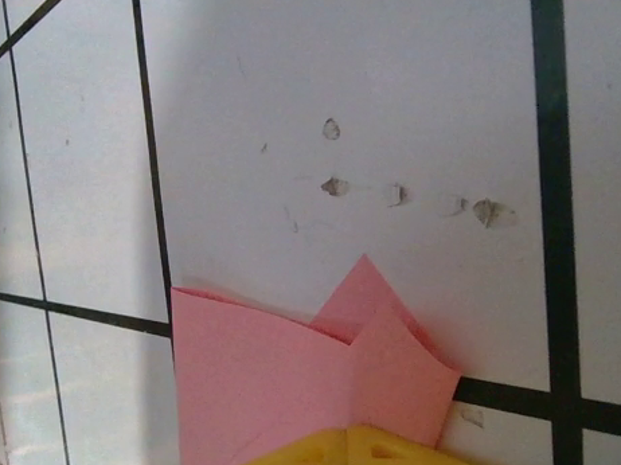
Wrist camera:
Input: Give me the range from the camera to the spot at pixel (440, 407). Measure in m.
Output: about 0.079m
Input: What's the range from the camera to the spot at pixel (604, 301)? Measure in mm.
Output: about 62mm
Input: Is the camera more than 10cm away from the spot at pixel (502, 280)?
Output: nope
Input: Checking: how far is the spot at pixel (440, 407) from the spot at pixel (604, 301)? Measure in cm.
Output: about 3.0cm
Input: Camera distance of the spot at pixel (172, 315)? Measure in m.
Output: about 0.136m
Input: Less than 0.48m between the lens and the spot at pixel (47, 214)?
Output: yep
